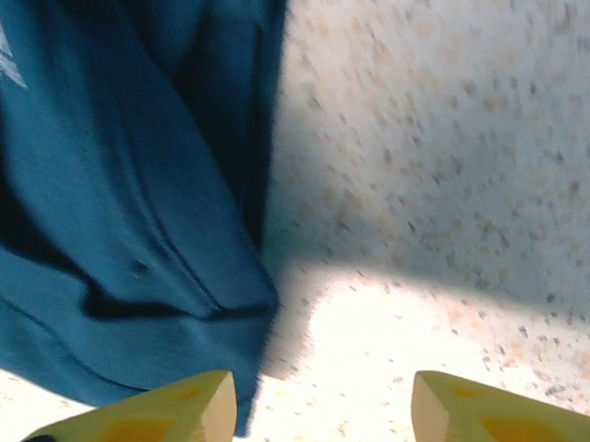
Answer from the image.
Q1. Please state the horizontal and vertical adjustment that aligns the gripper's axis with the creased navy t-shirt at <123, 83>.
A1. 46 millimetres left / 60 millimetres up

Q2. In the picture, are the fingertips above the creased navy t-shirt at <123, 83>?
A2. no

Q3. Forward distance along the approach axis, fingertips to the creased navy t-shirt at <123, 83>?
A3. 34 millimetres

